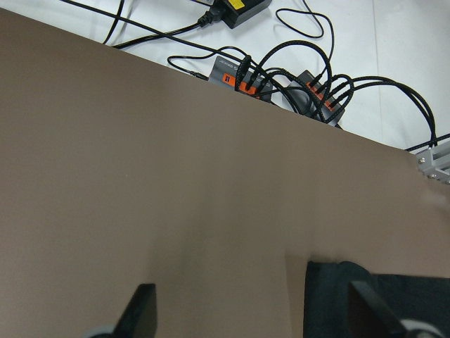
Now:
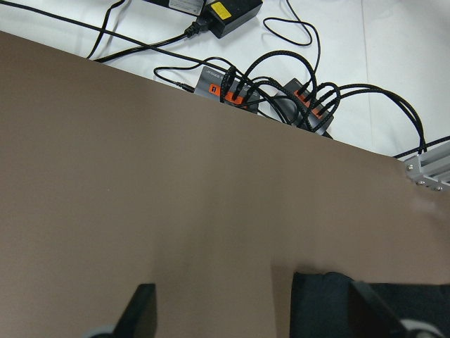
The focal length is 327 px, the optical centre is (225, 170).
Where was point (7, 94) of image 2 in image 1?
[26, 77]
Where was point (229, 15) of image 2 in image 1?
[242, 5]
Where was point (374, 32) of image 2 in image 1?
[385, 26]
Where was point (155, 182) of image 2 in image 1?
[172, 168]
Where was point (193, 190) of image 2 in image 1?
[209, 178]
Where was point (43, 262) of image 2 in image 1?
[64, 245]
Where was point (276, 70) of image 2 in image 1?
[288, 62]
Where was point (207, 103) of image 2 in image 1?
[223, 92]
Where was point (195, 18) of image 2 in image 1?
[208, 8]
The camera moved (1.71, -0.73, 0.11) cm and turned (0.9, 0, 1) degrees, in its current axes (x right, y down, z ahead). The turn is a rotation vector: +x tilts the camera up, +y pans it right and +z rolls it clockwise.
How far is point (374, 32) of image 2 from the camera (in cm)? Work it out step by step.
In image 1: (385, 26)
Lens distortion: small
Corrected for the turn = (385, 26) rotated by (-0.9, 0, -1) degrees = (381, 29)
Parallax in x = 381 - 374 = 7 px, too small to triangulate
Estimated depth ≈ 70.1 cm
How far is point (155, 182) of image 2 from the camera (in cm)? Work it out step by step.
In image 1: (172, 168)
Lens distortion: small
Corrected for the turn = (172, 168) rotated by (-0.9, 0, -1) degrees = (172, 174)
Parallax in x = 172 - 155 = 17 px
Pixels from centre = 172 - 225 = -53 px
Depth = (focal length * move right - pixels from centre * move ahead) / parallax = (327 * 1.71 - (-53) * 0.11) / 17 = (559.17 - (-5.83)) / 17 = 565 / 17 = 33.2 cm
